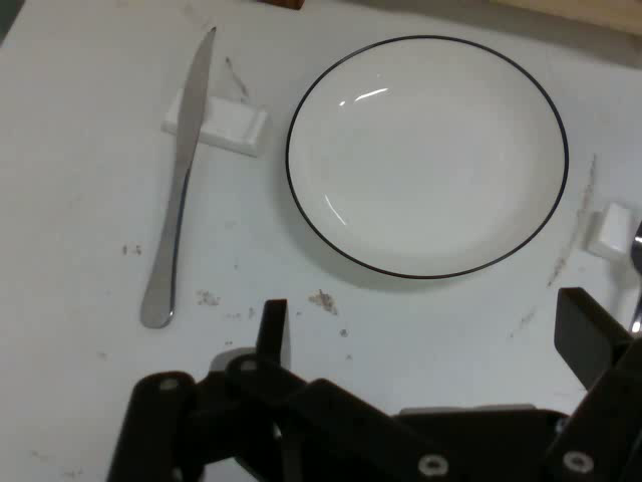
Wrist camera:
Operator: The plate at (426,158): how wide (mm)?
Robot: approx. 185 mm
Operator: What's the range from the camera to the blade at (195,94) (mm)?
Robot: approx. 460 mm
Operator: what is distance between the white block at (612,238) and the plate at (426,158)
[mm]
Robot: approx. 130 mm
